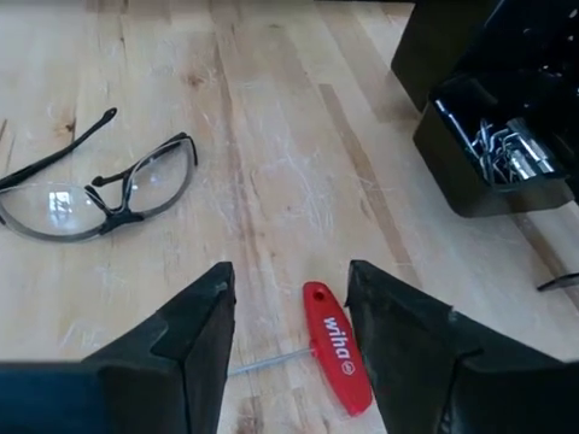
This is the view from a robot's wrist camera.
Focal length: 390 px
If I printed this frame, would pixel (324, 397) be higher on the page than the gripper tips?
no

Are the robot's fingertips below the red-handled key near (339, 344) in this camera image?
no

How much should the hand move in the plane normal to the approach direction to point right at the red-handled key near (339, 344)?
3.7 cm right; 8.9 cm down

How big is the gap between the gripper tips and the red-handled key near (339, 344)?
about 12.7 cm

